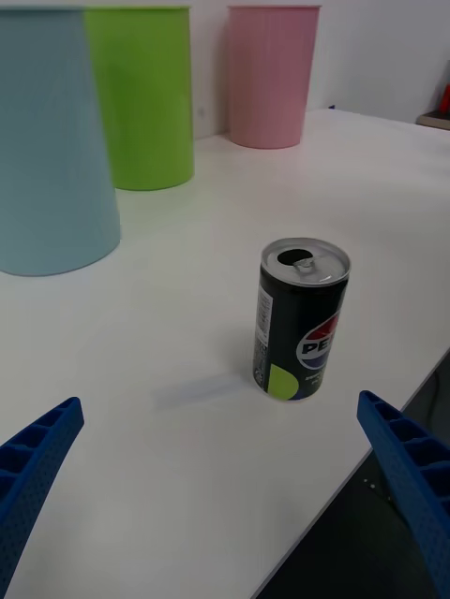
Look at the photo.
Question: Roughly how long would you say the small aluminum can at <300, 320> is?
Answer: 11.4 cm

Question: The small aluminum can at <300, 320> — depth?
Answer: 21.4 cm

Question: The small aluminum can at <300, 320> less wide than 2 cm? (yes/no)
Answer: no

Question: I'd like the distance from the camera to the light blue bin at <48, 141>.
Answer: 31.3 cm

